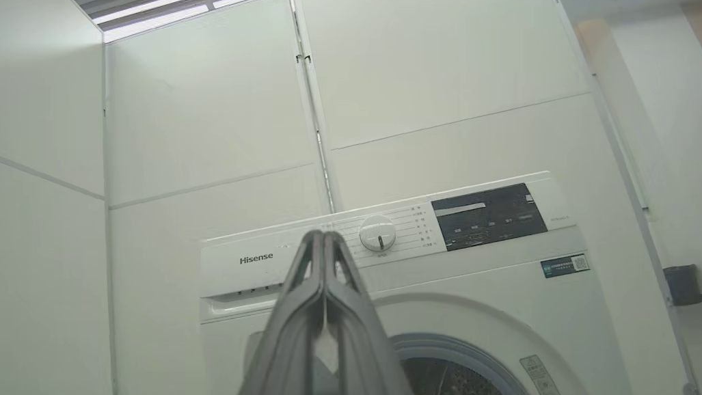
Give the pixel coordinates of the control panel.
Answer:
(425, 228)

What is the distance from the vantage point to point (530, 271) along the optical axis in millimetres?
439

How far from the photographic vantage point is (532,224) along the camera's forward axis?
1.484ft

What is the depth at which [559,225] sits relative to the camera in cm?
45.0

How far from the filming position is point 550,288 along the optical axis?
43.5cm

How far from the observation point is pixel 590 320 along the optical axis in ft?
1.395

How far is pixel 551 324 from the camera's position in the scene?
0.428 meters

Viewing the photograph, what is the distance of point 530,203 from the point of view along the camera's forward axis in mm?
458
